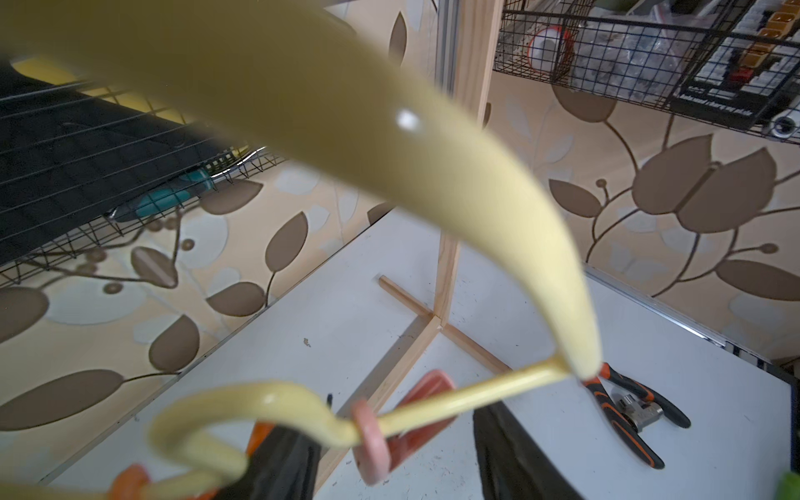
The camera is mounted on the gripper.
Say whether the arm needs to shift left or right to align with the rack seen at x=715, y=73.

Right.

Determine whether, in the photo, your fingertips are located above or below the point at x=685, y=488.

Above.

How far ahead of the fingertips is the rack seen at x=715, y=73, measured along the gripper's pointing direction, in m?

0.259 meters.

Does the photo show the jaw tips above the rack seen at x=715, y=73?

No.

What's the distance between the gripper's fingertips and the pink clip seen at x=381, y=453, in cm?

2.0 centimeters.

